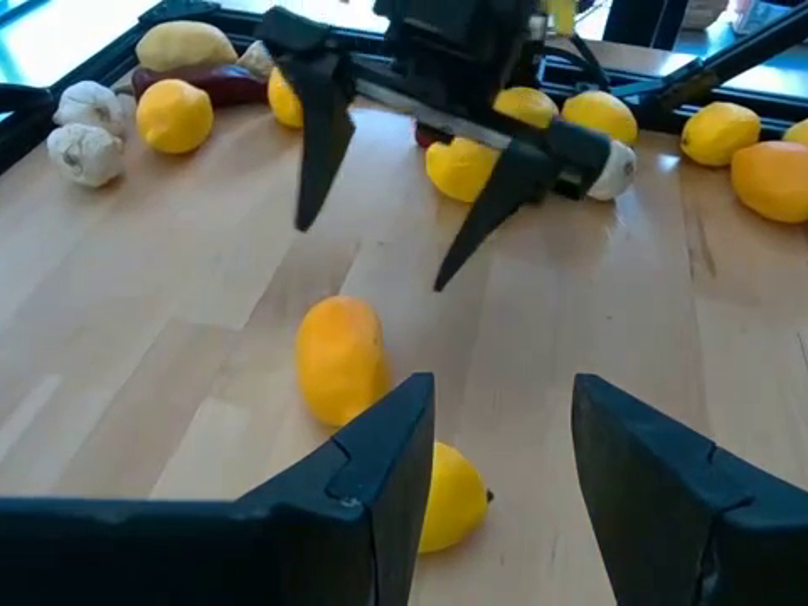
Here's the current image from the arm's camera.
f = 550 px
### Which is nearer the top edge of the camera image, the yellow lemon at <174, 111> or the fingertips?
The yellow lemon at <174, 111> is closer to the top edge than the fingertips.

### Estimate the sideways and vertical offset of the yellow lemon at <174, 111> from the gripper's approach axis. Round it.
The alignment correction needed for the yellow lemon at <174, 111> in the gripper frame is 22 centimeters left and 6 centimeters up.

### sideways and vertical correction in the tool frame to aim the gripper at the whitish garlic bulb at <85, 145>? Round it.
It's 27 centimeters left and 3 centimeters up in the gripper's frame.

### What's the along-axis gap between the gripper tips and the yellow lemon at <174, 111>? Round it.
35 centimeters forward.

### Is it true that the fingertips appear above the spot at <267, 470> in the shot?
Yes.

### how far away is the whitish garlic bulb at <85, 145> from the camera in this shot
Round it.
I'd estimate 38 centimeters.

